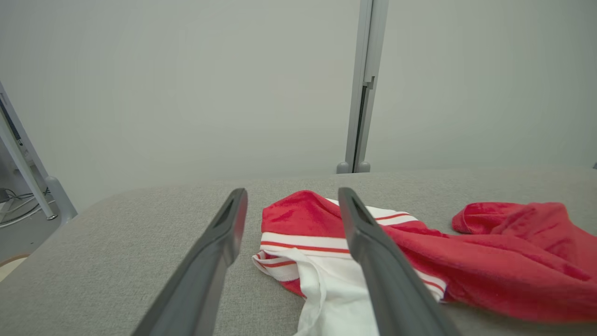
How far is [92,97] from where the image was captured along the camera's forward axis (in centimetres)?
61.7

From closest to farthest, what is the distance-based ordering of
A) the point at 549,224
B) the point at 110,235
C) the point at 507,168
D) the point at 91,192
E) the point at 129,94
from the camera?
the point at 549,224, the point at 110,235, the point at 507,168, the point at 129,94, the point at 91,192

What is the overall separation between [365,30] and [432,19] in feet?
0.58

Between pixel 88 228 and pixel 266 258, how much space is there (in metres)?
0.28

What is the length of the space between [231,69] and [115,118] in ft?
1.22

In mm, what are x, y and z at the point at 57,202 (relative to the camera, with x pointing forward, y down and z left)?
(746, 82, 819)

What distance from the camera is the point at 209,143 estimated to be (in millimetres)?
709

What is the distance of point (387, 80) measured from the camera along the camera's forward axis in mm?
648

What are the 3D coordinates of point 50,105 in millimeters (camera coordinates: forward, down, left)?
(616, -209, 704)

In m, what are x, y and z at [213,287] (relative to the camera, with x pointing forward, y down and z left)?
(0.065, 0.031, 0.024)

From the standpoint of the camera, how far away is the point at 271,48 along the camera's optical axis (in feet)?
1.95

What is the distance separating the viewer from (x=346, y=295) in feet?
0.58

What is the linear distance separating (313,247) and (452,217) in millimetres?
208

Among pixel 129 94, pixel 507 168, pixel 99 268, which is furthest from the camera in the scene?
pixel 129 94

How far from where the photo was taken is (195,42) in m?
0.57

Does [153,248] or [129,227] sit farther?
[129,227]

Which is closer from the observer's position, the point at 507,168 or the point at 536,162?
the point at 507,168

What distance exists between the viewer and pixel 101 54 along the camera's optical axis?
0.57 meters

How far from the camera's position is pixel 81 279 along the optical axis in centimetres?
23.5

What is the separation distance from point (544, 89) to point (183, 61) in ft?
3.55

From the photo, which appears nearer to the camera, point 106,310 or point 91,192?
point 106,310

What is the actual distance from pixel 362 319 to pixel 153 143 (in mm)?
752

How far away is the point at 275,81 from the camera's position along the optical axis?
2.083 feet
